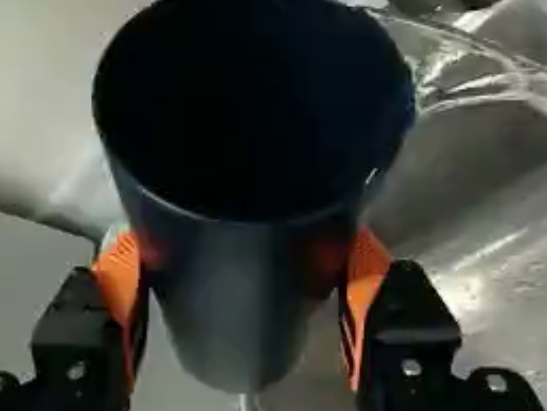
Report the depth difference of the spot at pixel 98,218 with respect to the spot at pixel 456,286.
[A] 11.2cm [B] 5.8cm
Answer:
A
Report the depth difference of the spot at pixel 54,184 with respect to the spot at pixel 405,203.
[A] 12.8cm [B] 32.1cm [C] 20.3cm
Answer:
A
Report the depth difference of the spot at pixel 377,290 with respect to the spot at pixel 288,64.
Answer:
2.4cm.
